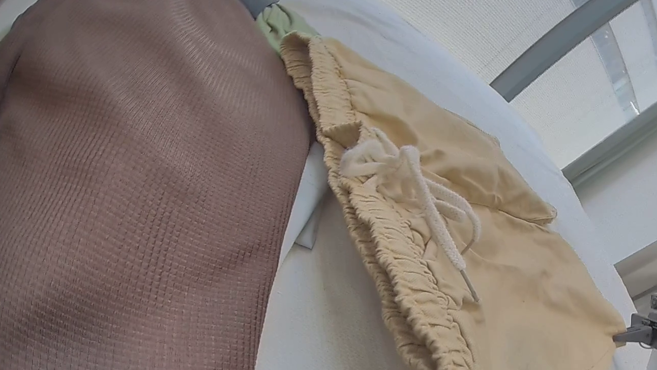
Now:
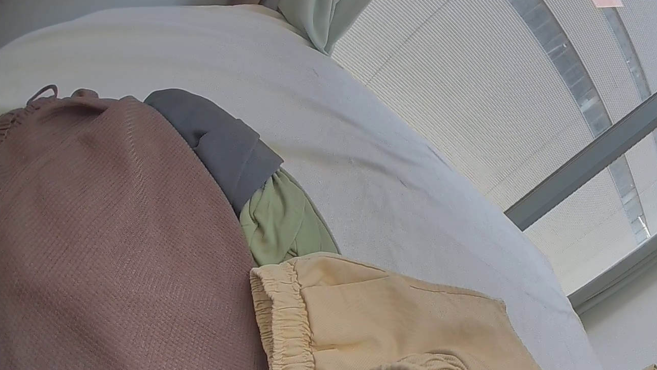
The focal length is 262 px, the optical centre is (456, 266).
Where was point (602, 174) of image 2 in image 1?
[587, 46]
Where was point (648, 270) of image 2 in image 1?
[639, 145]
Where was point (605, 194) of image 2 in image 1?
[592, 69]
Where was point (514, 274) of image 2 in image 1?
[503, 127]
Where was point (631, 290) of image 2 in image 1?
[622, 165]
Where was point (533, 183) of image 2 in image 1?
[515, 53]
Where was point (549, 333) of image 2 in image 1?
[542, 180]
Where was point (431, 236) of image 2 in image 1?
[418, 76]
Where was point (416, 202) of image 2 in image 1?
[399, 51]
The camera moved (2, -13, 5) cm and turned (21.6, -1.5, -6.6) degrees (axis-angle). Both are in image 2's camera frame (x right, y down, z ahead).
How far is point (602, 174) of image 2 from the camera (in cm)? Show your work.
In image 1: (587, 46)
Lens distortion: too large to triangulate
Estimated depth ≈ 138.0 cm
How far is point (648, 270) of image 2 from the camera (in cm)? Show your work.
In image 1: (639, 145)
Lens distortion: too large to triangulate
Estimated depth ≈ 178.0 cm
